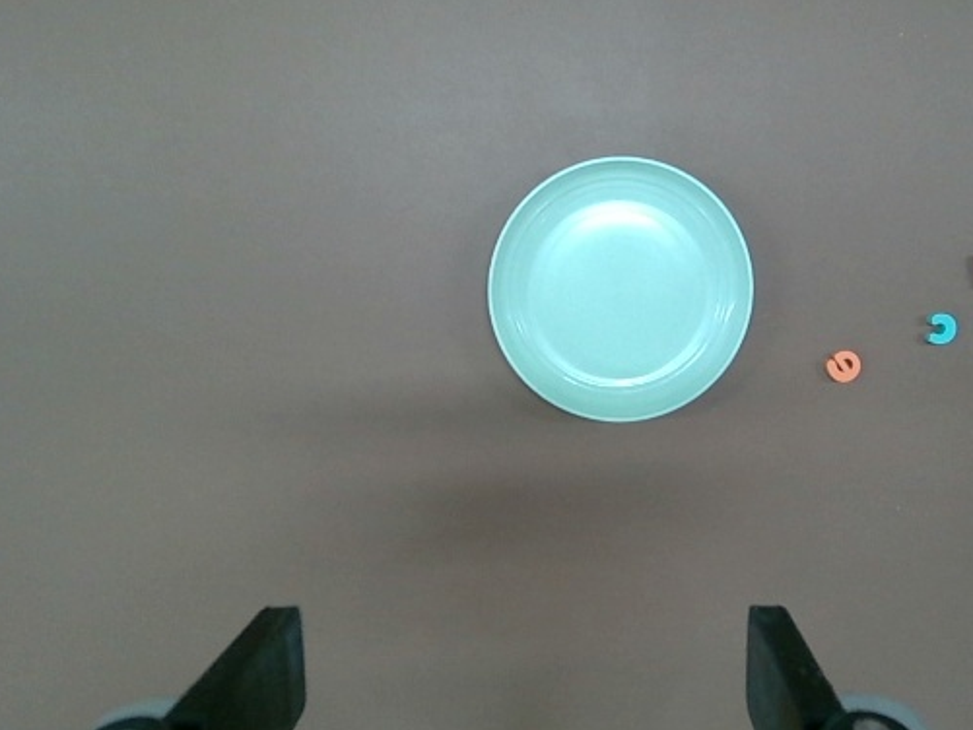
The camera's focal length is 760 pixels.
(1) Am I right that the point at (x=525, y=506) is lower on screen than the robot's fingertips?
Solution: no
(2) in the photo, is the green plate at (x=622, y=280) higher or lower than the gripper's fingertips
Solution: higher
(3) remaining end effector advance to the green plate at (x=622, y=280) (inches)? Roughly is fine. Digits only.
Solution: 17
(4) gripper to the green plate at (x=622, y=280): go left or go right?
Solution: right
